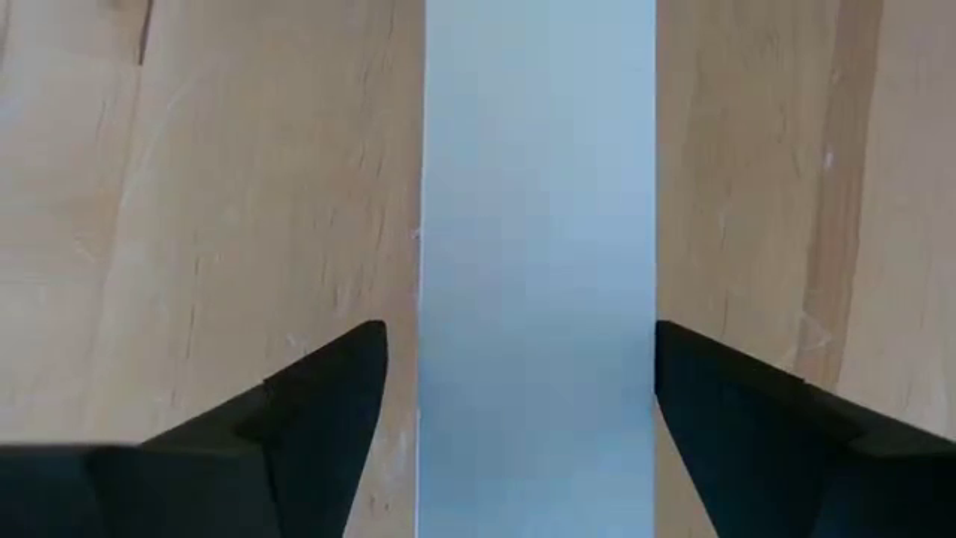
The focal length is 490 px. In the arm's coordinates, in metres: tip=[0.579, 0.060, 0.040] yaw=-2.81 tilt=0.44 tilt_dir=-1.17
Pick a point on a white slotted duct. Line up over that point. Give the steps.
White slotted duct: at (539, 269)
Going straight down, the gripper lands at: (520, 353)
Error right in the image ≈ 0.004 m
Error up in the image ≈ 0.018 m
Image right, in the arm's axes = (cos(yaw), sin(yaw)) = (cos(-2.81), sin(-2.81)) = (-0.946, -0.326)
Image up, in the arm's axes = (-sin(yaw), cos(yaw)) = (0.326, -0.946)
Move = error right × image right + error up × image up = 0.004 × (-0.946, -0.326) + 0.018 × (0.326, -0.946) = (0.002, -0.018) m
Goal = tip + move = (0.579, 0.060) + (0.002, -0.018) = (0.581, 0.042) m
Length of the move = √(0.002² + (-0.018)²) = 0.018 m
Lined up to begin with (within 0.02 m)? 0.018 < 0.02, so yes
